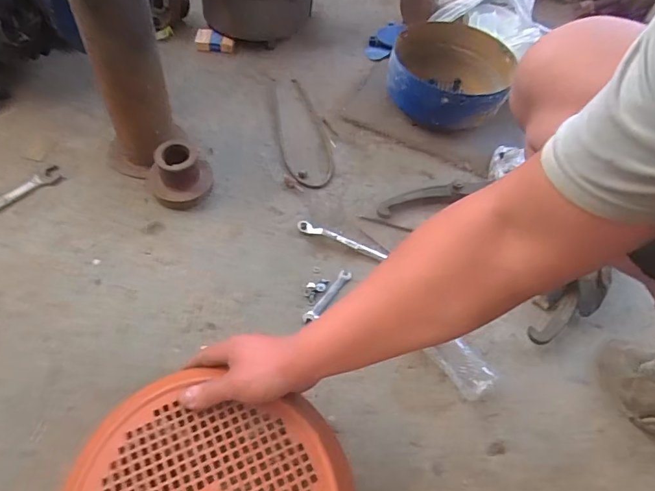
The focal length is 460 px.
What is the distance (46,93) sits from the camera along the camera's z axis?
0.955 m

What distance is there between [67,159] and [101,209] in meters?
0.148

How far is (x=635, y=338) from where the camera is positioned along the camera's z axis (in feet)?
2.534

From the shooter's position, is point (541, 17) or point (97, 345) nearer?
point (97, 345)

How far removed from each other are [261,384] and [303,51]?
90.9cm

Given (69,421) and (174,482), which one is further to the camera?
(69,421)

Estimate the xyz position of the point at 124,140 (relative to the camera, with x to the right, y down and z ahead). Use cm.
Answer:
(-38.2, -19.8, 82.1)

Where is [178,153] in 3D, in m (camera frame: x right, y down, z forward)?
(-0.268, -0.165, 0.791)

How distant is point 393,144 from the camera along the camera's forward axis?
3.328 feet

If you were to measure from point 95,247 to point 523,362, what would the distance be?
2.404 feet

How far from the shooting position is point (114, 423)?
0.486 m

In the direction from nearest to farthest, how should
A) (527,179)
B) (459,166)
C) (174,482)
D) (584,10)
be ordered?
(527,179)
(174,482)
(459,166)
(584,10)

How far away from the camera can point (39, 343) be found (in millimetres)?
660

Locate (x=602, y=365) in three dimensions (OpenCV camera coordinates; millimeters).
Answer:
(417, 181, 751)

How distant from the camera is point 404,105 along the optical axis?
98.6 centimetres

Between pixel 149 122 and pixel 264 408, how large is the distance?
559mm

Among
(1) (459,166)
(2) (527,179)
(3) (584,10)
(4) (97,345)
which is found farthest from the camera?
(3) (584,10)

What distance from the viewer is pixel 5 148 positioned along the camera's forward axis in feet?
2.762

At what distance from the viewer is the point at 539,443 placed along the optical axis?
69.4cm

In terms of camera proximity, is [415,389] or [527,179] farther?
[415,389]

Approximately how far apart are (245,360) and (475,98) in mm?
708

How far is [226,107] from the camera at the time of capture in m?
1.007

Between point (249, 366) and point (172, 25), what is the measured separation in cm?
99.5
